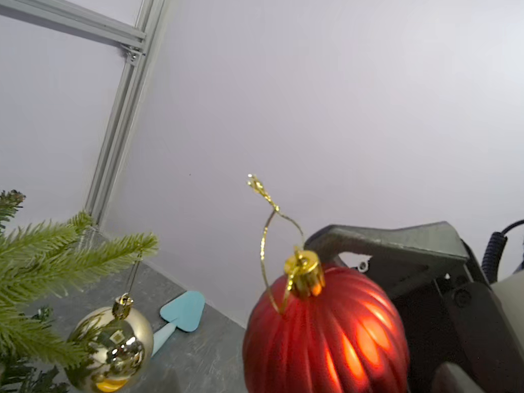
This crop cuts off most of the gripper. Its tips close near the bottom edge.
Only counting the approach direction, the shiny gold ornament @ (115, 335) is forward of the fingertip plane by 11.3 cm.
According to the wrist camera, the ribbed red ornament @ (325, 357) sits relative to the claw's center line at 1.2 cm up.
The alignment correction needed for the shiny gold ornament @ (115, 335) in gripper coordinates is 13.0 cm left and 10.7 cm down.
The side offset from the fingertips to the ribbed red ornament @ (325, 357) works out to 0.7 cm right.
